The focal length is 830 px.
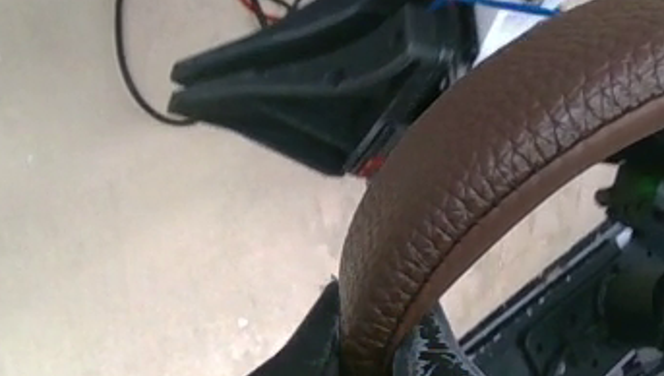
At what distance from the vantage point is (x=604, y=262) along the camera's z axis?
0.644 meters

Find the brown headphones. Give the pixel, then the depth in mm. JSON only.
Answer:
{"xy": [604, 82], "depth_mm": 95}

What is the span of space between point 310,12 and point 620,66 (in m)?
0.257

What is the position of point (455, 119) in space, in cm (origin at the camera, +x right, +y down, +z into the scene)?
(1.6, -0.9, 10.5)

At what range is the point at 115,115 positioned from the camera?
0.497m

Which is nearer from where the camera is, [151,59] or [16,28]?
[16,28]

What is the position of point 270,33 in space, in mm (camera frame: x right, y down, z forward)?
(-24, -64, 346)

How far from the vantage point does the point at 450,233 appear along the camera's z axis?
10.0cm

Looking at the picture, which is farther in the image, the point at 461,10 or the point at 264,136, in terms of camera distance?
the point at 264,136

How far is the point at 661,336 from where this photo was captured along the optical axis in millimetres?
565

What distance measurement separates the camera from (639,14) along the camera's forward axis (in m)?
0.099

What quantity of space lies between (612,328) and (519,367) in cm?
8.7

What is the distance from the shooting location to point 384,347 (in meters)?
0.104

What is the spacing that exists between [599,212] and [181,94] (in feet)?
1.379

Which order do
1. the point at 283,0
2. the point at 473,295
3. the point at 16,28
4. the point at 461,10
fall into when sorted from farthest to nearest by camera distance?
1. the point at 473,295
2. the point at 283,0
3. the point at 16,28
4. the point at 461,10

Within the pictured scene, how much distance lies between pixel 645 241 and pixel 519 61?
0.303m

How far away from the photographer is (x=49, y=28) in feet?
1.590

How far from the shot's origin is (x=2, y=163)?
468 millimetres
